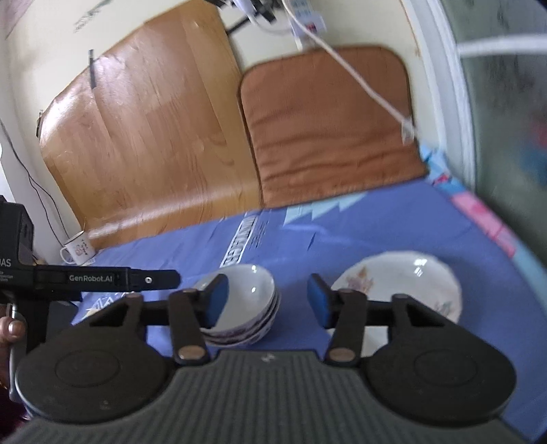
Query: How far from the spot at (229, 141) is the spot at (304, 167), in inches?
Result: From the spot at (304, 167) to the spot at (229, 141) it is 7in.
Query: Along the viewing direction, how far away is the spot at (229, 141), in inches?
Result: Along the camera's viewing axis, the spot at (229, 141) is 22in out.
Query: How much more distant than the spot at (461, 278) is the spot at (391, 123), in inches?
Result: The camera's distance to the spot at (391, 123) is greater than its distance to the spot at (461, 278) by 11in.
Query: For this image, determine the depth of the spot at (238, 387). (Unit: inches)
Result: The spot at (238, 387) lies at roughly 2in from the camera.
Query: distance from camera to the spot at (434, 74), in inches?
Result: The spot at (434, 74) is at a depth of 15in.
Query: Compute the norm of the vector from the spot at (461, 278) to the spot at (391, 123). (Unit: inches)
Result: The vector from the spot at (461, 278) to the spot at (391, 123) has a length of 16in.
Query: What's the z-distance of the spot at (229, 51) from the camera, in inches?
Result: Relative to the camera, the spot at (229, 51) sits at a depth of 18in.
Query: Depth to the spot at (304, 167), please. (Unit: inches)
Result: Along the camera's viewing axis, the spot at (304, 167) is 21in out.
